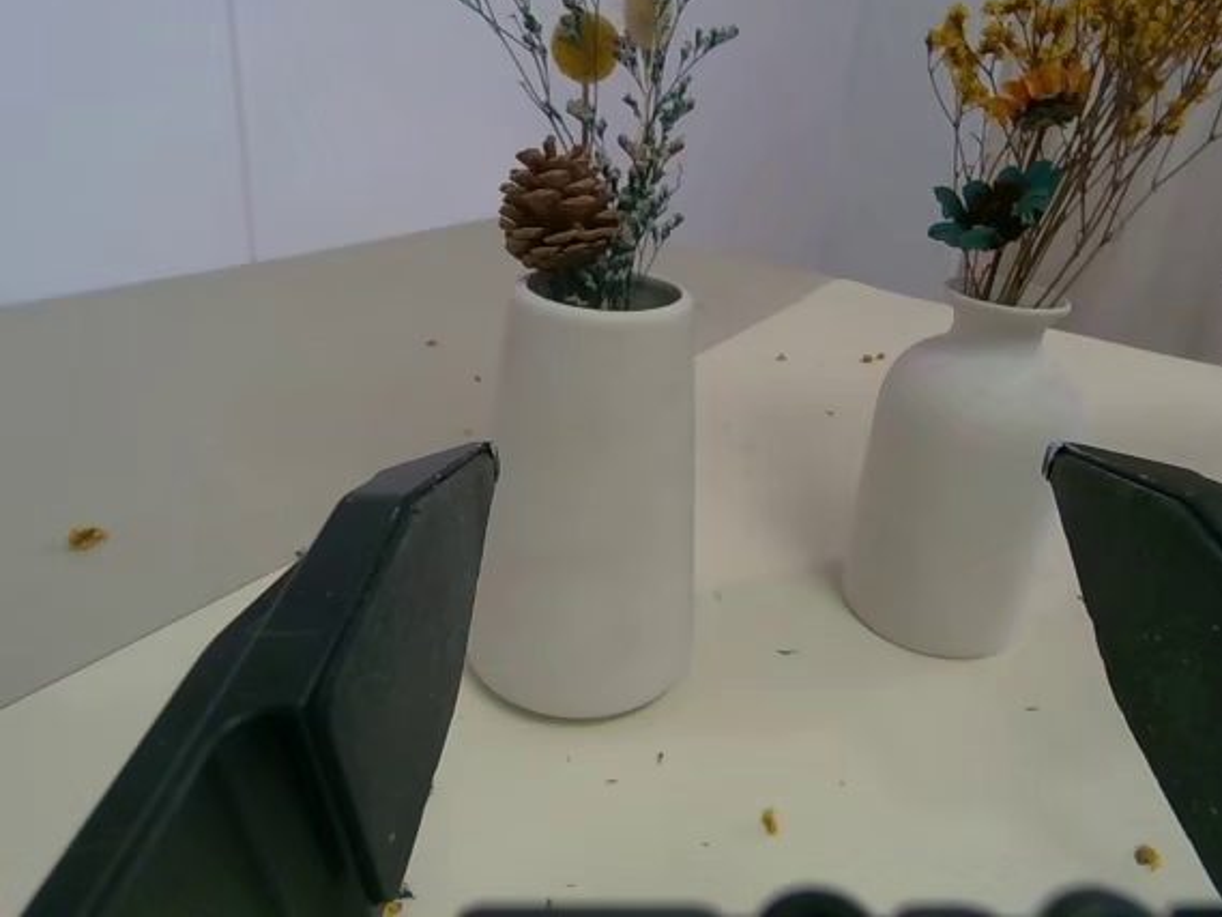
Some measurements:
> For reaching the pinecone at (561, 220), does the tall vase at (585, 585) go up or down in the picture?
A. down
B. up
B
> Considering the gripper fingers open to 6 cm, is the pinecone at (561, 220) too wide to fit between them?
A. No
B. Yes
A
